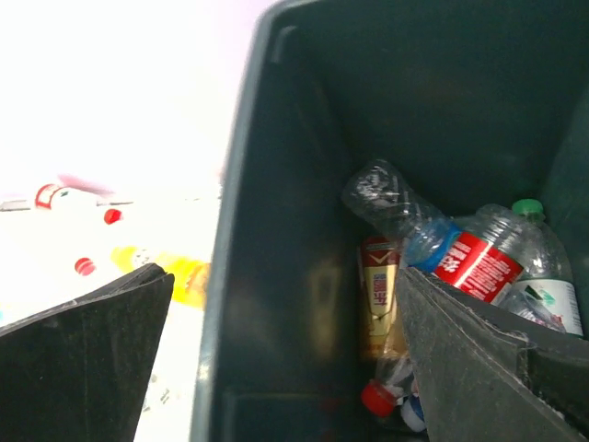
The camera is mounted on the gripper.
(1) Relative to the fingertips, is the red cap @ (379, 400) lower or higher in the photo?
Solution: In the photo, the red cap @ (379, 400) appears lower than the fingertips.
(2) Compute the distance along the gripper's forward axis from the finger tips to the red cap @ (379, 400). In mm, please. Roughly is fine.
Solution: 33 millimetres in the pointing direction.
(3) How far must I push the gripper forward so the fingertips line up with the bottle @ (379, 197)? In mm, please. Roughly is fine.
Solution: Approximately 192 millimetres.
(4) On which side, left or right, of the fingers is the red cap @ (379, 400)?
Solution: Easy: right.
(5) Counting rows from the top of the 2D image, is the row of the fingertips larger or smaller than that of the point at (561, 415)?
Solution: The row number is smaller for the fingertips.
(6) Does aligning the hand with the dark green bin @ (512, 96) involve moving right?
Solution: yes
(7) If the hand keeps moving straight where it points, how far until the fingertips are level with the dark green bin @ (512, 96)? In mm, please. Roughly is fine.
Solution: Still 208 millimetres.
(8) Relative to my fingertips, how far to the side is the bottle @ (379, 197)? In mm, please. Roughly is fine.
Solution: Estimate: 93 millimetres to the right.
